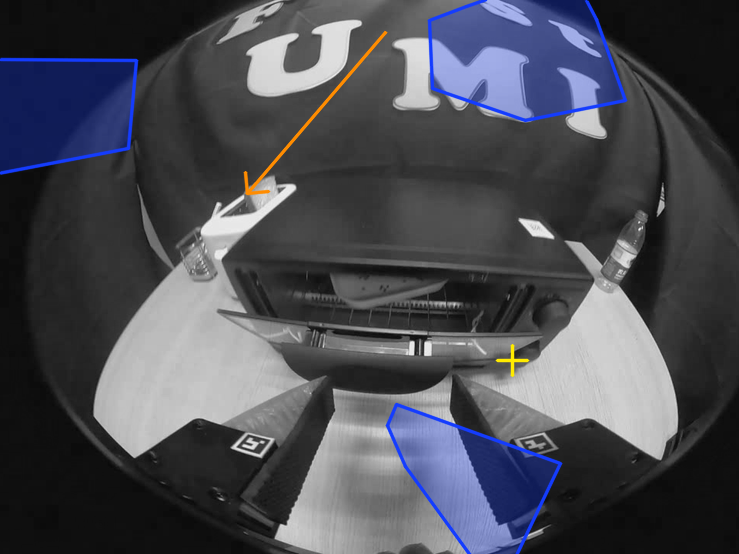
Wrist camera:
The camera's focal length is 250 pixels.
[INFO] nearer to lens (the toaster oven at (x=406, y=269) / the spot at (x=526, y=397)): the toaster oven at (x=406, y=269)
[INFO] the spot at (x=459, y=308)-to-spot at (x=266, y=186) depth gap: 7 centimeters
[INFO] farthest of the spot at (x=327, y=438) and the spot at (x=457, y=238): the spot at (x=327, y=438)
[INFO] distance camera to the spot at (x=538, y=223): 23 centimeters
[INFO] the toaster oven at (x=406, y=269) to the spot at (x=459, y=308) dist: 19 centimeters
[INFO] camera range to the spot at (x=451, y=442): 22 centimeters
